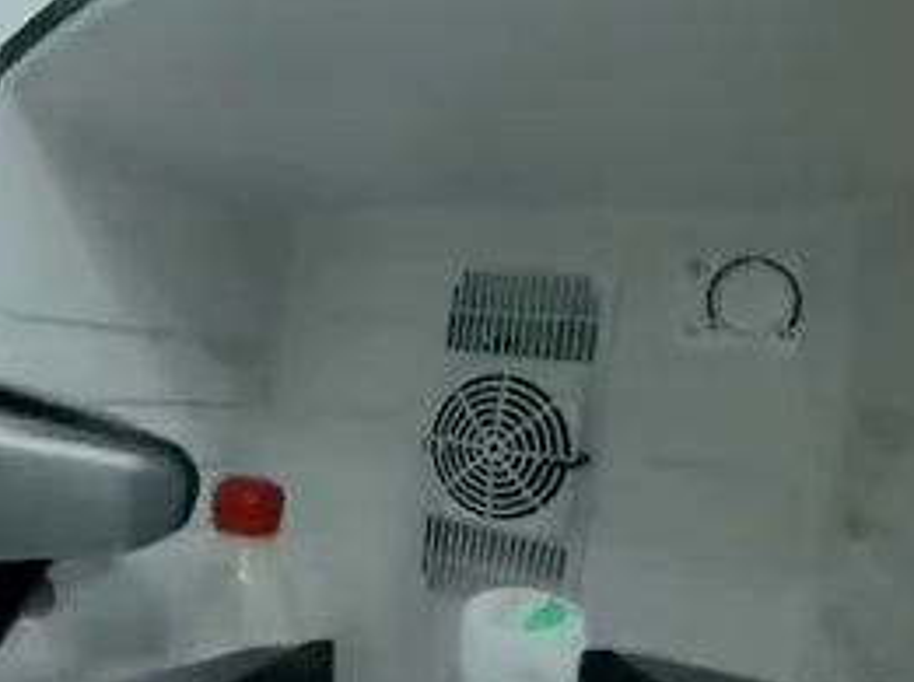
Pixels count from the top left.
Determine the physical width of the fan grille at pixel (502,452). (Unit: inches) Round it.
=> 3 inches
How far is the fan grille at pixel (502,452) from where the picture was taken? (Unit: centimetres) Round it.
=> 29 centimetres
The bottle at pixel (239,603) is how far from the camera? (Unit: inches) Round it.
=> 8 inches
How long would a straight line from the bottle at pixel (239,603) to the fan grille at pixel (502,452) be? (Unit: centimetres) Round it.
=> 15 centimetres
